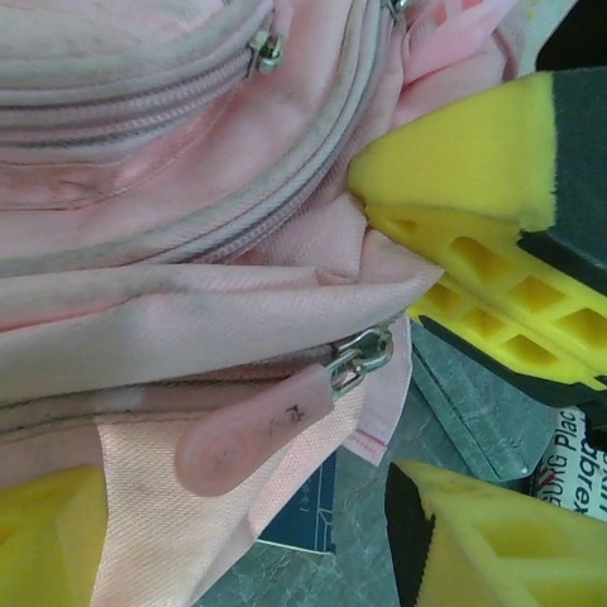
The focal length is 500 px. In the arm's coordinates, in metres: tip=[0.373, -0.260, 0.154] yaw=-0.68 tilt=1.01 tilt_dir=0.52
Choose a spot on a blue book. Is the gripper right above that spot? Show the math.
Blue book: at (302, 524)
Spot straight below the gripper: (232, 491)
Offset right in the image ≈ 0.102 m
Offset up in the image ≈ 0.000 m
Image right, in the arm's axes = (cos(yaw), sin(yaw)) = (cos(-0.68), sin(-0.68)) = (0.778, -0.629)
Image up, in the arm's axes = (-sin(yaw), cos(yaw)) = (0.629, 0.778)
Move = offset right · image right + offset up · image up = 0.102 · (0.778, -0.629) + 0.000 · (0.629, 0.778) = (0.079, -0.064) m
Target = tip + move = (0.373, -0.260) + (0.079, -0.064) = (0.452, -0.324) m
Distance to move = √(0.079² + (-0.064)²) = 0.102 m
Lined up (within 0.02 m)? 0.102 ≥ 0.02, so no
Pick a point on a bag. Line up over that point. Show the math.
Bag: at (114, 266)
Spot straight below the gripper: (232, 491)
Offset right in the image ≈ -0.032 m
Offset up in the image ≈ 0.035 m
Image right, in the arm's axes = (cos(yaw), sin(yaw)) = (cos(-0.68), sin(-0.68)) = (0.778, -0.629)
Image up, in the arm's axes = (-sin(yaw), cos(yaw)) = (0.629, 0.778)
Move = offset right · image right + offset up · image up = -0.032 · (0.778, -0.629) + 0.035 · (0.629, 0.778) = (-0.003, 0.047) m
Target = tip + move = (0.373, -0.260) + (-0.003, 0.047) = (0.370, -0.213) m
Distance to move = √((-0.003)² + 0.047²) = 0.047 m
Already lined up (within 0.02 m)? 0.047 ≥ 0.02, so no
